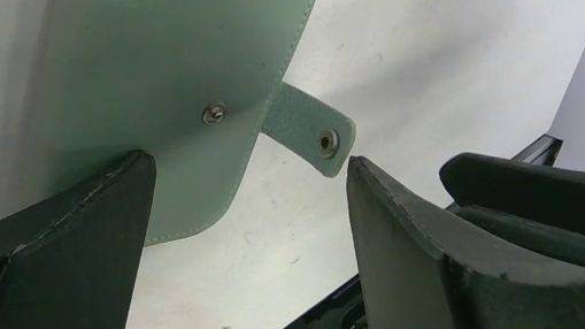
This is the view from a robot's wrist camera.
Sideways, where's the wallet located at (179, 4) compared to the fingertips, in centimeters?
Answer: 1.8 left
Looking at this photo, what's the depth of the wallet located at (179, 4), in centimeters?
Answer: 13.3
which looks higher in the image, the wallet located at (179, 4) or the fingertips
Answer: the wallet located at (179, 4)
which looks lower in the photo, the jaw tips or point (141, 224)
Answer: point (141, 224)
